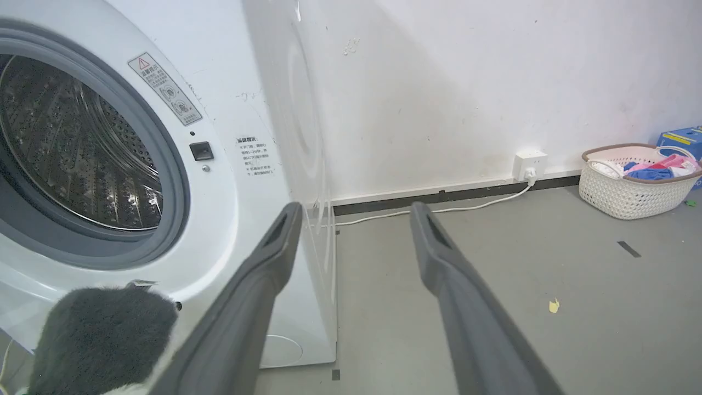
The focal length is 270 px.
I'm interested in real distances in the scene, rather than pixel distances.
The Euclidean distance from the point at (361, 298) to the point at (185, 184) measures 51.7 centimeters.
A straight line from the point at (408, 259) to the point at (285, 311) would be 45.2 centimeters long.
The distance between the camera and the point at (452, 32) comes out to 79.1 centimeters.
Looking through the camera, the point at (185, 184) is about 38.1 centimeters away.
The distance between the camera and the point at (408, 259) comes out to 82.7 centimeters.
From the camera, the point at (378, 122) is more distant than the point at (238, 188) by 54.6 centimeters.
